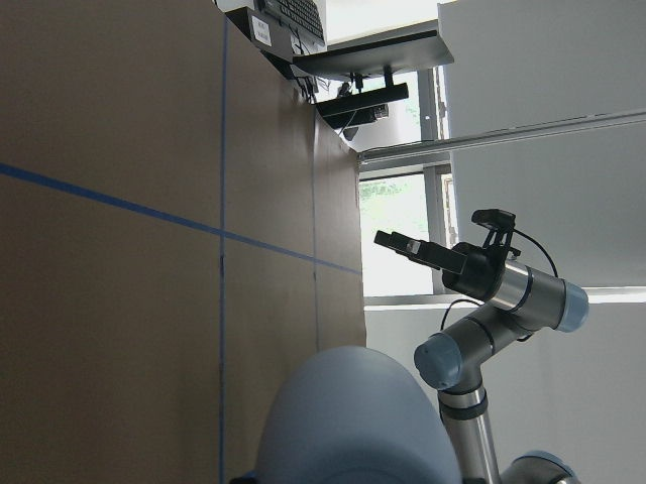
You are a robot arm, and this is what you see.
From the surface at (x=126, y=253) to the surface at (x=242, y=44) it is 50.8 cm.
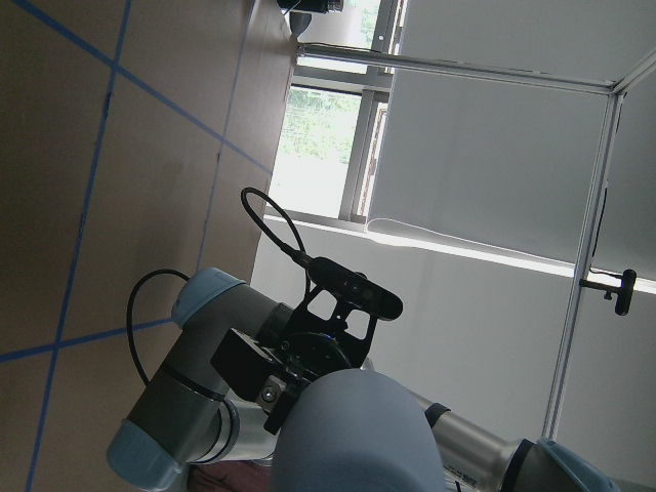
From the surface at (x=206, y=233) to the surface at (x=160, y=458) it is 66.9 cm.
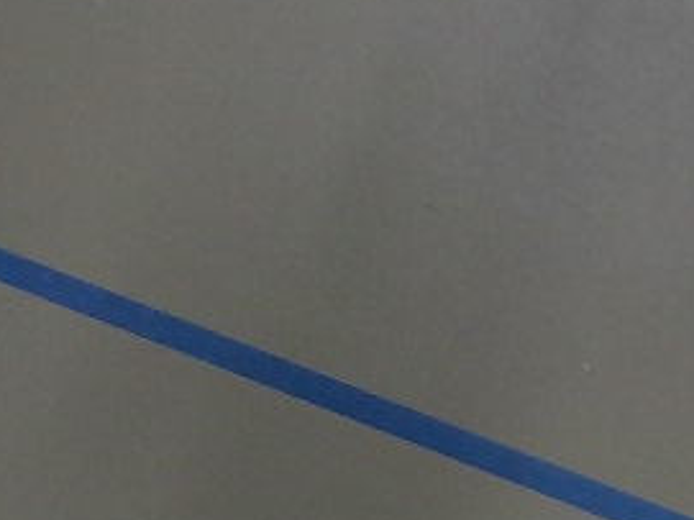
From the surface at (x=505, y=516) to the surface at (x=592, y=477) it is 3.0 cm.
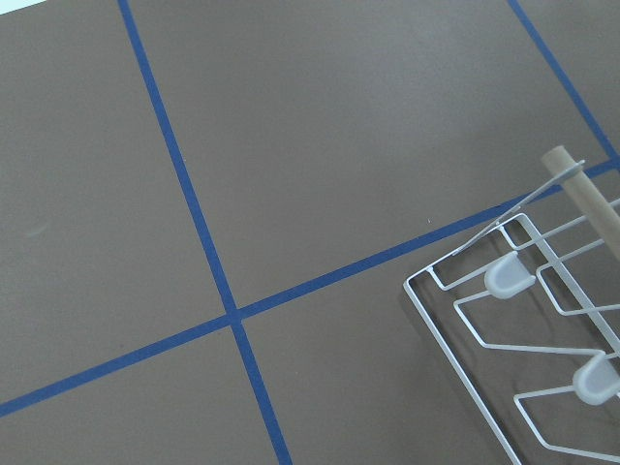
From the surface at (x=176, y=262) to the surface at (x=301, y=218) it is 12.2 cm.
